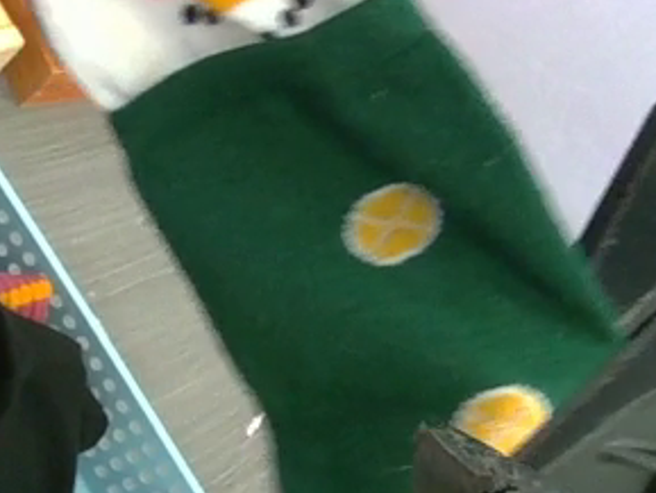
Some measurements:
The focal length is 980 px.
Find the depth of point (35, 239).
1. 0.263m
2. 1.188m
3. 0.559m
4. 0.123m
3
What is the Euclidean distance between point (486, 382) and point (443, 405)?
0.009m
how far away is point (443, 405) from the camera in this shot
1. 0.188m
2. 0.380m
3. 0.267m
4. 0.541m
1
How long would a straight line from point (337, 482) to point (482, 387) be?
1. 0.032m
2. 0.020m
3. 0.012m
1
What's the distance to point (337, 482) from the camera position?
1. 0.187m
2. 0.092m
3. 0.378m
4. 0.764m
1
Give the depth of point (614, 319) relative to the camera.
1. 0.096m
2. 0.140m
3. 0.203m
3
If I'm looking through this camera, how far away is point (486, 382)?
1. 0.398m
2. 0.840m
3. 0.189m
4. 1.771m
3
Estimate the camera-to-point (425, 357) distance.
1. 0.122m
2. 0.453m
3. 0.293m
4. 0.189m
4
